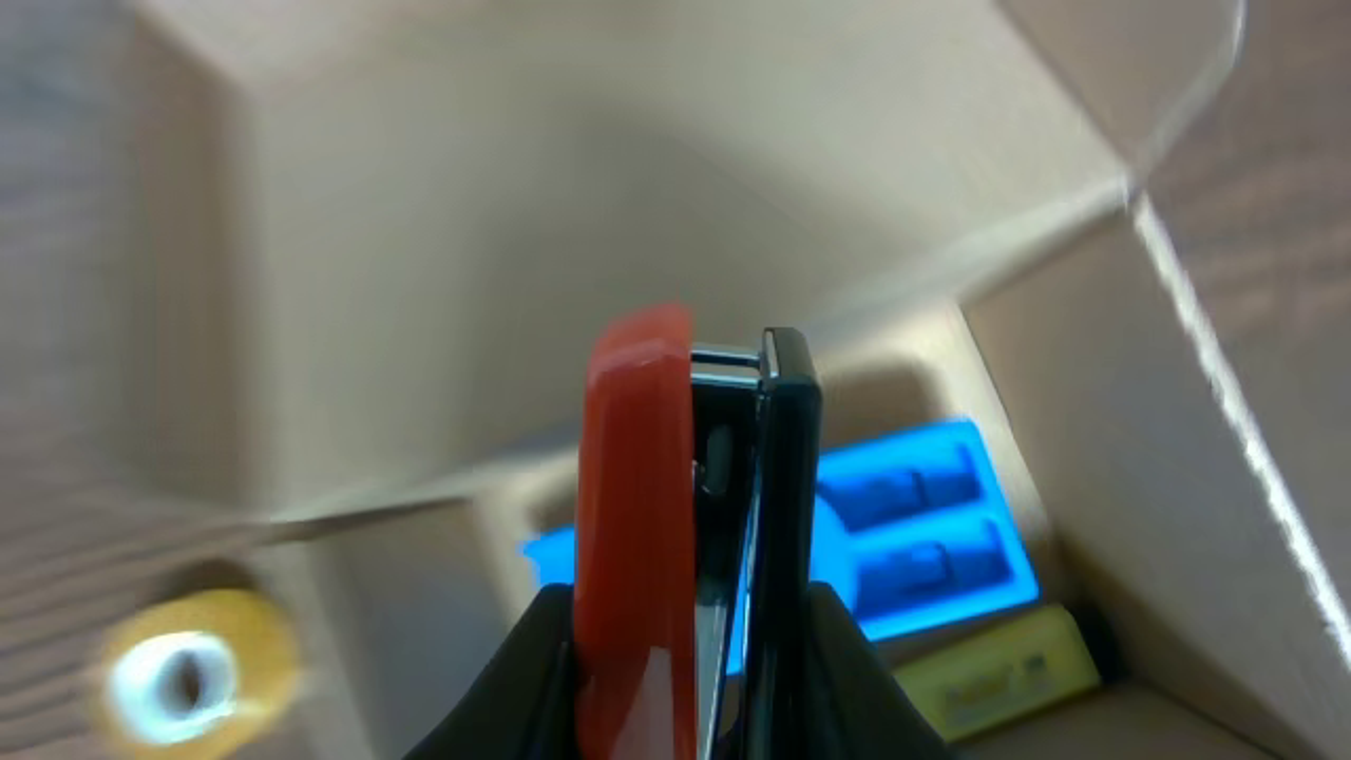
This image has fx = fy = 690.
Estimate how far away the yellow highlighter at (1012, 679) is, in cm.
19.6
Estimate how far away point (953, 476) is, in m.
0.187
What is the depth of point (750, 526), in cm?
7.4
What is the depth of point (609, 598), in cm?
7.1
